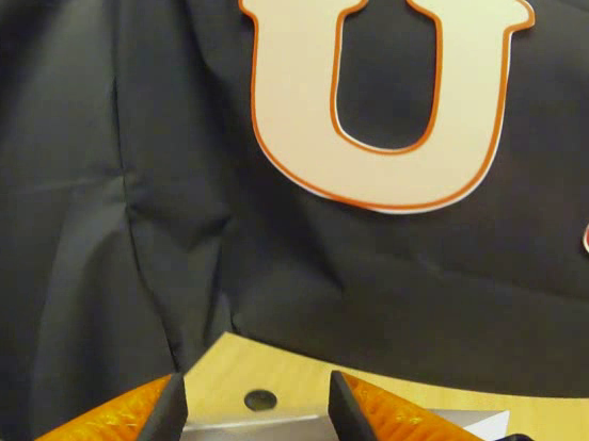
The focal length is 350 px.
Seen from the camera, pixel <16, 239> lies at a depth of 38 centimeters.
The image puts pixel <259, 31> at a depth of 32 centimeters.
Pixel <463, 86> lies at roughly 27 centimeters from the camera.
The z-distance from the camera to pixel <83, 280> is 47 centimeters.
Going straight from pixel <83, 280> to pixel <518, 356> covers 66 centimeters.
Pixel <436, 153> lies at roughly 30 centimeters from the camera.
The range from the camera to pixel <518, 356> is 35 centimeters.
